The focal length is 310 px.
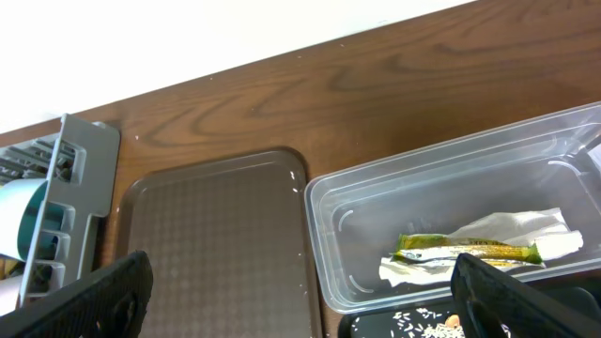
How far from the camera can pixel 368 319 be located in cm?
34.4

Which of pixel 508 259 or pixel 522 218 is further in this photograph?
pixel 522 218

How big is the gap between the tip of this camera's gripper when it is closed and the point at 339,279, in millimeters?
291

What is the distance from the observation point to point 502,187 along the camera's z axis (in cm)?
35.6

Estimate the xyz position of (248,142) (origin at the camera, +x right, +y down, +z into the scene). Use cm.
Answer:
(-7.7, -4.0, 47.6)

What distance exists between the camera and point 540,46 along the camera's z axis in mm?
412

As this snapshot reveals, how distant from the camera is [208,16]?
1.460 feet

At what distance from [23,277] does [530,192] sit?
0.603 meters

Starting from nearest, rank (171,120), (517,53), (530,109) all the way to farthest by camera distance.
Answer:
(530,109)
(517,53)
(171,120)

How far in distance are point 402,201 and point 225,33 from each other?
0.364m

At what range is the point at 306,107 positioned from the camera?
472mm

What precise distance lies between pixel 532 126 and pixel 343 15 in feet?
0.991

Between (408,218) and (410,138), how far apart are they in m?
0.110

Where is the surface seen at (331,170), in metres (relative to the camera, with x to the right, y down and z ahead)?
(0.046, 0.004, 0.425)

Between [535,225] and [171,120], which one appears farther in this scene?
[171,120]

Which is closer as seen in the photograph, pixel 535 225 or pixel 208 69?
pixel 535 225

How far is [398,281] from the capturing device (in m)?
0.336

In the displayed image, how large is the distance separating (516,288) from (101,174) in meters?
0.567

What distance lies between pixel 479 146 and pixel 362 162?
14.2 cm

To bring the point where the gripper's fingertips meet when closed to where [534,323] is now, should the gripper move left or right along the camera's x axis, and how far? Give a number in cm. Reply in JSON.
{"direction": "right", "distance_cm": 5.0}

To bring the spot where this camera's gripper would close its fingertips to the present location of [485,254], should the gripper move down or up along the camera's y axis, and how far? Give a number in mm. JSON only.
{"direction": "down", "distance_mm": 53}

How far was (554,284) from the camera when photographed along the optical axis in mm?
313

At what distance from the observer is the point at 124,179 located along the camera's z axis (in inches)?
20.19

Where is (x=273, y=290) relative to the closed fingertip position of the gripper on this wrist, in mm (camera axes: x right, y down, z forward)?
(-30, 120, 289)

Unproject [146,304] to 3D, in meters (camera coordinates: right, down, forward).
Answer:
(-0.048, 0.043, 0.095)

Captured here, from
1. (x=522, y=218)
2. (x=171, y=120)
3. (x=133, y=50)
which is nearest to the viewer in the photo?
(x=522, y=218)

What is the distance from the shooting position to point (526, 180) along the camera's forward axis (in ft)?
1.156
